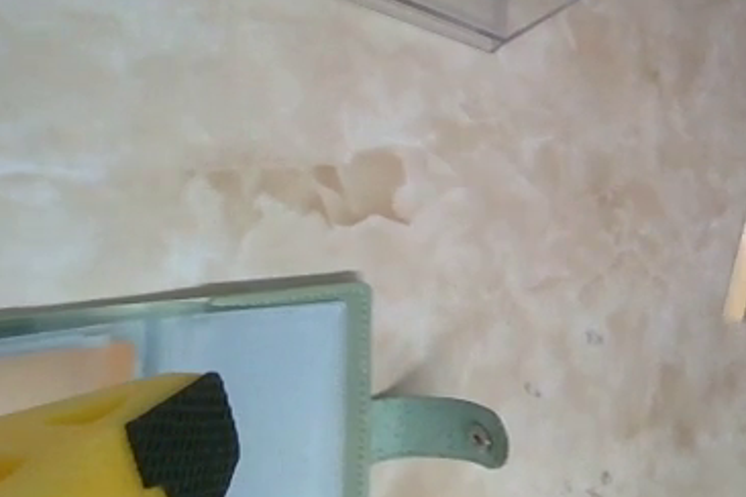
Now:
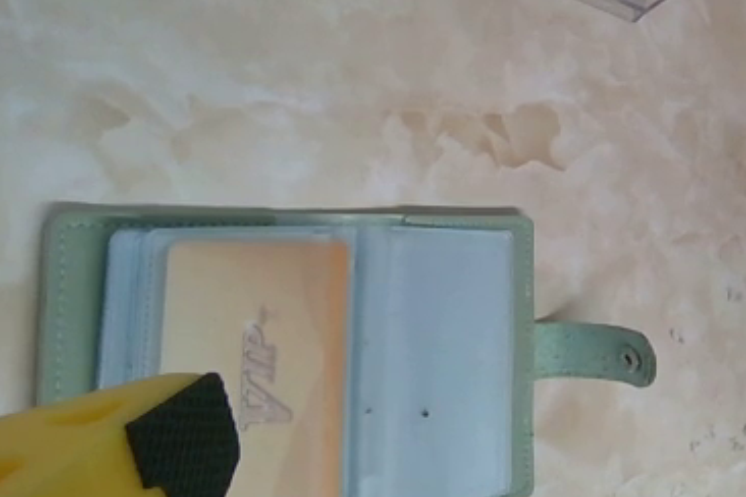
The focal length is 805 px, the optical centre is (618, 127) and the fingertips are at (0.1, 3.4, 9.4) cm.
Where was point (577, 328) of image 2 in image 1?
[421, 403]
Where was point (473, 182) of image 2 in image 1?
[300, 246]
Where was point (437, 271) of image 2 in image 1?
[251, 360]
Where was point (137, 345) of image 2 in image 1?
out of view
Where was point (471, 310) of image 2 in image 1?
[294, 400]
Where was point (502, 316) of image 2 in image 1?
[331, 402]
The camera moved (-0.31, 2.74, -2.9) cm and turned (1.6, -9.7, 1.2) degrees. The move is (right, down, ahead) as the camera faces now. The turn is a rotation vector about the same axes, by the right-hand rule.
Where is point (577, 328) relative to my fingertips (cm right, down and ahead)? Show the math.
Same point in image 1: (421, 403)
Lens distortion: small
Without the rotation = (421, 403) rotated by (-1.6, 9.7, -1.2) degrees = (566, 424)
Disparity in y = 424 − 328 = 96 px
Pixels from centre = 424 − 127 = 297 px
Depth = (focal length × move down − pixels from centre × move ahead) ÷ disparity = (805 × 2.74 − 297 × (-2.9)) ÷ 96 = (2205.7 − (-861.3)) ÷ 96 = 3067 ÷ 96 = 31.9 cm
Right of the camera = (x − centre x) × depth ÷ focal length = (577 − 618) × 31.9 ÷ 805 = -1.6 cm
Down from the camera = (y − centre y) × depth ÷ focal length = (328 − 127) × 31.9 ÷ 805 = 8.0 cm
From the fingertips = (right, down, depth) − fingertips = (-1.6, 8.0, 31.9) − (0.1, 3.4, 9.4) = (-1.7, 4.6, 22.5) cm
If I closed now, would that point be between the fingertips? no
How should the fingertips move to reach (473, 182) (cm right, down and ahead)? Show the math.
Same point in image 1: (300, 246)
Lens distortion: small
Without the rotation = (300, 246) rotated by (-1.6, 9.7, -1.2) degrees = (451, 268)
Disparity in y = 268 − 182 = 86 px
Pixels from centre = 268 − 127 = 141 px
Depth = (focal length × move down − pixels from centre × move ahead) ÷ disparity = (805 × 2.74 − 141 × (-2.9)) ÷ 86 = (2205.7 − (-408.9)) ÷ 86 = 2614.6 ÷ 86 = 30.4 cm
Right of the camera = (x − centre x) × depth ÷ focal length = (473 − 618) × 30.4 ÷ 805 = -5.5 cm
Down from the camera = (y − centre y) × depth ÷ focal length = (182 − 127) × 30.4 ÷ 805 = 2.1 cm
From the fingertips = (right, down, depth) − fingertips = (-5.5, 2.1, 30.4) − (0.1, 3.4, 9.4) = (-5.6, -1.3, 21.0) cm
If I closed now, would that point be between the fingertips? no
